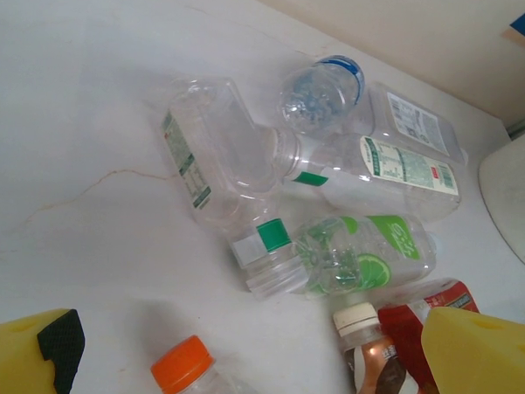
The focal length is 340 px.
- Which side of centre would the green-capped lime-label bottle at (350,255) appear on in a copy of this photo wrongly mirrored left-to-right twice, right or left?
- Right.
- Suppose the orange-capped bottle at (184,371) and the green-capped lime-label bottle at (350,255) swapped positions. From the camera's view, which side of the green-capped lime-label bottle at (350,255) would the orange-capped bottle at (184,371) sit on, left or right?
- Right.
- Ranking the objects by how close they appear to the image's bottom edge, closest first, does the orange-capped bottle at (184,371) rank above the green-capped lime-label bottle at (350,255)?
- Yes.
